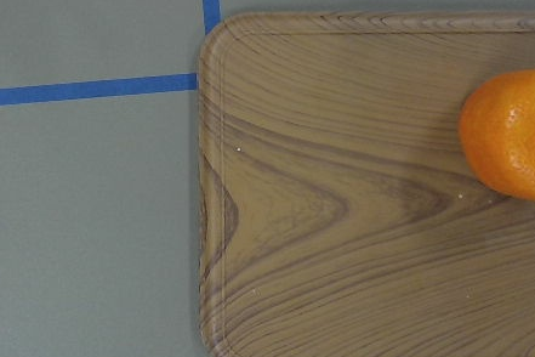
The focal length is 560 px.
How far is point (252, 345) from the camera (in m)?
0.34
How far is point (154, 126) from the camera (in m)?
0.34
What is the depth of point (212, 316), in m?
0.34
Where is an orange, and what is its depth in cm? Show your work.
Pixel: (524, 132)
Opposite edges: (519, 71), (519, 198)
Span in pixels = 198 - 71 = 127 px
Physical span ≈ 6.8 cm
Distance from the camera = focal length × physical span / span in pixels = 560 × 6.8 / 127 = 30.0 cm
